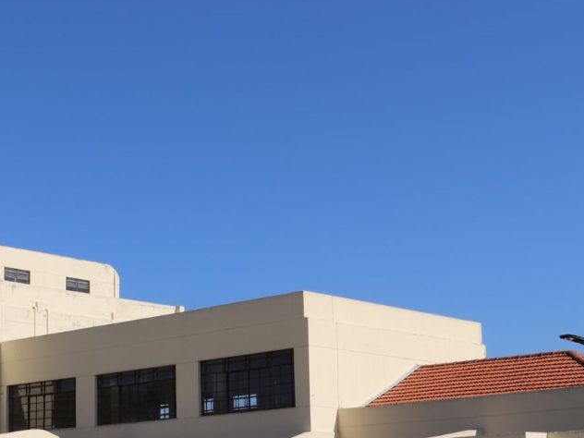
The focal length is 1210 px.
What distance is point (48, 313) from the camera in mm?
38029

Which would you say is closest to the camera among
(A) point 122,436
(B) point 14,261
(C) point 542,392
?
(C) point 542,392

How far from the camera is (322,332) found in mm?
29914

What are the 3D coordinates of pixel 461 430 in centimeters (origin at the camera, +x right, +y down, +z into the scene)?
(393, 492, 2846)

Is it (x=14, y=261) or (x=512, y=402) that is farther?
(x=14, y=261)

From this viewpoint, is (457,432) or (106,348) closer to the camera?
(457,432)

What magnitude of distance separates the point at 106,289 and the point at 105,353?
54.6 ft

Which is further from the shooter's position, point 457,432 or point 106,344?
point 106,344

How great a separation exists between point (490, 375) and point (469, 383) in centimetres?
54

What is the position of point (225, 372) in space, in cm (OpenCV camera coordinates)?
(-170, 399, 3121)

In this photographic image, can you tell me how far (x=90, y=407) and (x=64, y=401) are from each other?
1200 millimetres

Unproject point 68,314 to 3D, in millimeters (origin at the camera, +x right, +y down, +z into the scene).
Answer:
(-7231, 3100, 38767)

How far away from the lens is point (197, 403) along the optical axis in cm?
3153

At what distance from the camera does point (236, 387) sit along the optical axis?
30.9m

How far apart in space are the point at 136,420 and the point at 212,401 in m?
2.75

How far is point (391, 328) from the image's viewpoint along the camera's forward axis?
32.4 m

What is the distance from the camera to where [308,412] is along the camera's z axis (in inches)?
1146

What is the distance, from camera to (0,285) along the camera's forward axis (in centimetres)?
3676

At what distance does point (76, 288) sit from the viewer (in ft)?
161

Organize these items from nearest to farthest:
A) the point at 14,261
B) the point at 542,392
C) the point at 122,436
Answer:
the point at 542,392 → the point at 122,436 → the point at 14,261

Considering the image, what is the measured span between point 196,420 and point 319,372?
3945 mm

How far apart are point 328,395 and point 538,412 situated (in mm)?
5034

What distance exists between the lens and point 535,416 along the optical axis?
2780 centimetres
